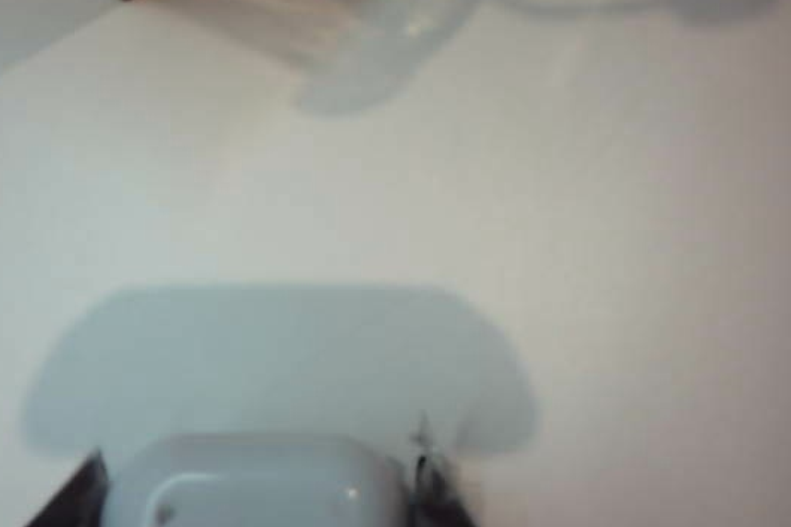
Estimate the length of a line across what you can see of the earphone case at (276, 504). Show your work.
True span ≈ 3.8 cm
Edge pixels: (105, 504), (406, 504)
Span in pixels = 406 - 105 = 301 px
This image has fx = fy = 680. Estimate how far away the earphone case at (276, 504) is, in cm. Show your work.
Distance = focal length · true span / span in pixels = 680 · 3.8 / 301 = 8.6 cm
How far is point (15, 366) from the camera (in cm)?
11.9
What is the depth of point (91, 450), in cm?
11.3
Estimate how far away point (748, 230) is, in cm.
13.2
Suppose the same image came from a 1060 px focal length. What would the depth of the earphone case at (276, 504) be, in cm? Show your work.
Distance = focal length · true span / span in pixels = 1060 · 3.8 / 301 = 13.4 cm
